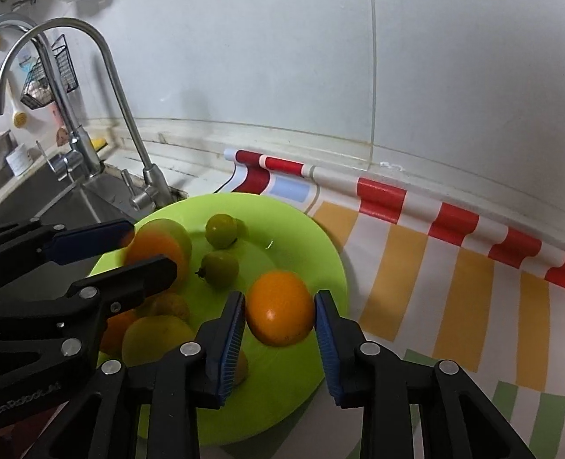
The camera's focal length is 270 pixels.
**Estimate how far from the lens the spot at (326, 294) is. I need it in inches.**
4.5 inches

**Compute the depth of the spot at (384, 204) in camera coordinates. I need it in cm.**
22.7 centimetres

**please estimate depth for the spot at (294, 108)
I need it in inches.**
9.4 inches

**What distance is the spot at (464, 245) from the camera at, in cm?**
20.1 centimetres

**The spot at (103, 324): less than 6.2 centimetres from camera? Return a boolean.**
false

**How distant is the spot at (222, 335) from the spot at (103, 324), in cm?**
4.7 centimetres

